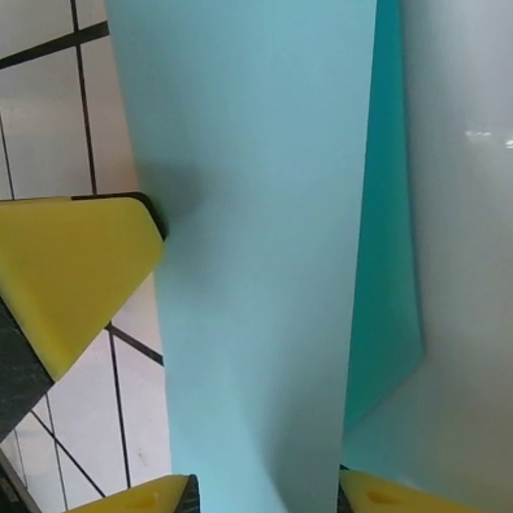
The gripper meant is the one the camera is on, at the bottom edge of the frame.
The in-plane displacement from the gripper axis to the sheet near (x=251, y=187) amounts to 0.2 cm to the left and 4.6 cm up.
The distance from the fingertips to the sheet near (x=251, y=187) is 6.4 cm.
